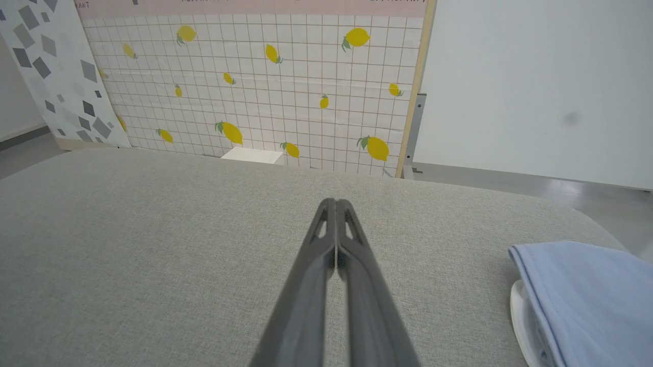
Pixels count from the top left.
### distance camera the spot at pixel [488, 261]
Measure in centimetres.
27.5 centimetres.

### I'd like the distance from the camera to the spot at pixel [262, 18]. Measure in centimetres.
77.6 centimetres.

### Would you say the spot at pixel [341, 121] or the spot at pixel [585, 268] is farther from the camera?
The spot at pixel [341, 121].

### What's the z-distance of the spot at pixel [585, 171] from the camera in centimetres?
95.2 centimetres.

### How much distance separates the camera from the spot at pixel [581, 239] in centimetres?
31.9 centimetres.

